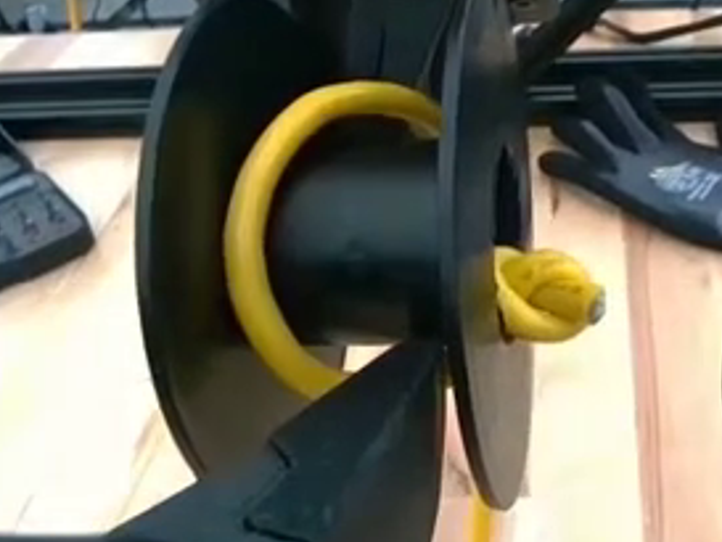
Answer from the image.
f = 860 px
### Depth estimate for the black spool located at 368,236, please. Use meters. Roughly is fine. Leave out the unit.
0.12

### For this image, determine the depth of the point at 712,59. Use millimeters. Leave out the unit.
564

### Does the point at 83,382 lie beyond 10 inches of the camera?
yes

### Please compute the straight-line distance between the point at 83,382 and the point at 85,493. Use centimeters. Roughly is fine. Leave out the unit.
7

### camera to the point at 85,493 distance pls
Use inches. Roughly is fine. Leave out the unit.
16

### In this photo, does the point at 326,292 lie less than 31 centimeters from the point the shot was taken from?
yes

